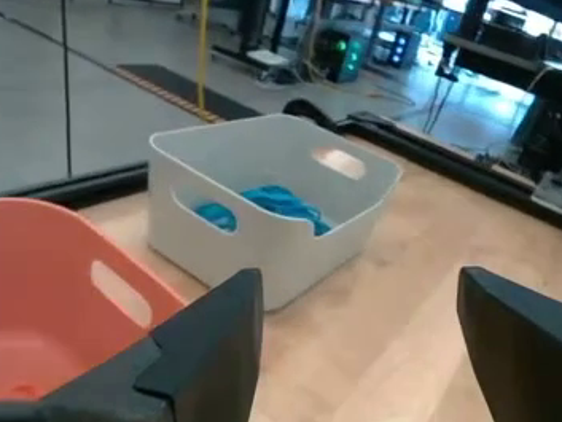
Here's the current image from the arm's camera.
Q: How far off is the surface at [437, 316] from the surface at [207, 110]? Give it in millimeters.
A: The distance is about 3077 mm.
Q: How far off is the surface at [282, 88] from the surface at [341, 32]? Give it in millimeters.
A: The distance is about 792 mm.
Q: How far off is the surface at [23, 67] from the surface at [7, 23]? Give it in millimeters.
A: The distance is about 1072 mm.
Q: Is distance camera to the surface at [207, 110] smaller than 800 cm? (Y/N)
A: Y
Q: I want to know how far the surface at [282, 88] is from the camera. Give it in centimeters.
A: I'd estimate 433.5 cm.
